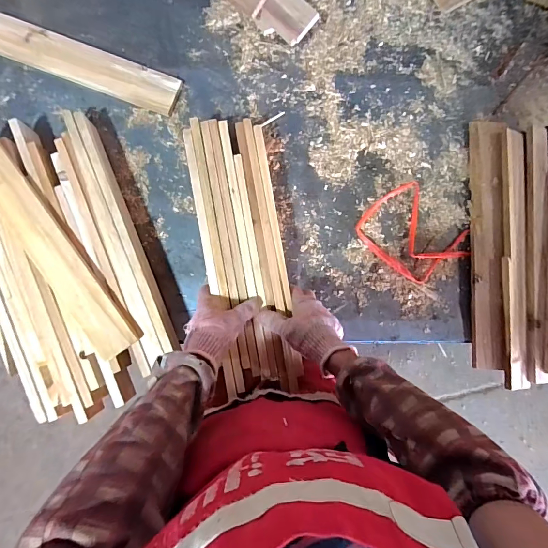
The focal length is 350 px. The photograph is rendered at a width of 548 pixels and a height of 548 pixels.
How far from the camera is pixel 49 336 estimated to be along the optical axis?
1.840 ft

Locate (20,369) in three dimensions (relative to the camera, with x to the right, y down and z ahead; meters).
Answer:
(-0.391, 0.146, 0.557)

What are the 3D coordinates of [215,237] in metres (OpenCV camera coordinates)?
(-0.095, -0.060, 0.568)

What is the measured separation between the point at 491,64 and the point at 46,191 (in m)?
0.873

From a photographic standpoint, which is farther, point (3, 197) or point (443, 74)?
point (443, 74)

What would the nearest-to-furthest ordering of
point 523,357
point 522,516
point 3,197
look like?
point 522,516
point 3,197
point 523,357

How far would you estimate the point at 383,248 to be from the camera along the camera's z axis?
66.0 cm

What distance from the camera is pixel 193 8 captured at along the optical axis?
66.0cm

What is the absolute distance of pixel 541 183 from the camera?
26.05 inches

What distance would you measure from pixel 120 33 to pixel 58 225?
384 mm

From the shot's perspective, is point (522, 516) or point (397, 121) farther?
point (397, 121)

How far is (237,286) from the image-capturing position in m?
0.565

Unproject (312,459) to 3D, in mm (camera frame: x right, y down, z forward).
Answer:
(27, 130, 251)

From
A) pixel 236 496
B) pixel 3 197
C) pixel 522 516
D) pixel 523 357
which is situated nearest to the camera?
pixel 236 496

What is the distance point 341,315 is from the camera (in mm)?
653

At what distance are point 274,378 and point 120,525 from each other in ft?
1.003

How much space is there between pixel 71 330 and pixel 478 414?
1372 millimetres

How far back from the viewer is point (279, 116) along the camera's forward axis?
2.146 ft

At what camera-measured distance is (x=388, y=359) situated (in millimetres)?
1286

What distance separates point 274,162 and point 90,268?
366 mm

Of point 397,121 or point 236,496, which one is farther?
point 397,121

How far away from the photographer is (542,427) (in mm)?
1295

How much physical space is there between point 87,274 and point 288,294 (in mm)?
320
